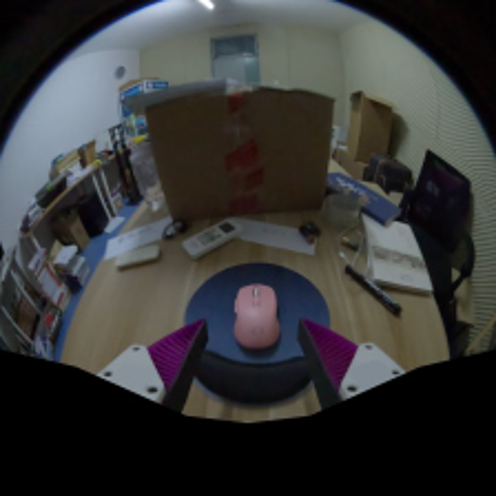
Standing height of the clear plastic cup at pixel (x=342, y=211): 5.2 centimetres
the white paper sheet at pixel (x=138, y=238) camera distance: 46.2 centimetres
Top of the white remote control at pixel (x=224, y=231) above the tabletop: 1.8 centimetres
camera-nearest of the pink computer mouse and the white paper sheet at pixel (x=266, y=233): the pink computer mouse
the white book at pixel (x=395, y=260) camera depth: 33.1 centimetres
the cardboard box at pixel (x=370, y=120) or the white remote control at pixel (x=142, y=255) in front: the white remote control
